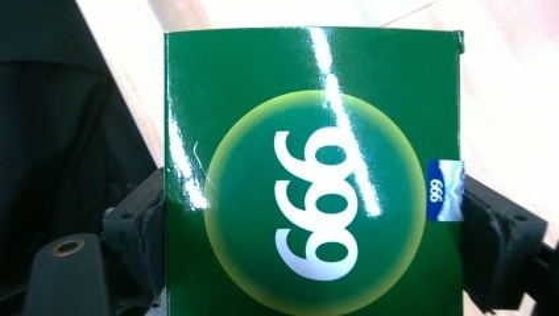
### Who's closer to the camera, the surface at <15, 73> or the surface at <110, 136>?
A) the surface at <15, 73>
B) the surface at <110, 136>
A

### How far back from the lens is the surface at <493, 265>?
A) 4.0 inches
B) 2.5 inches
B

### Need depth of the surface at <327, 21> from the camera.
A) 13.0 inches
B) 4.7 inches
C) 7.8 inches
C

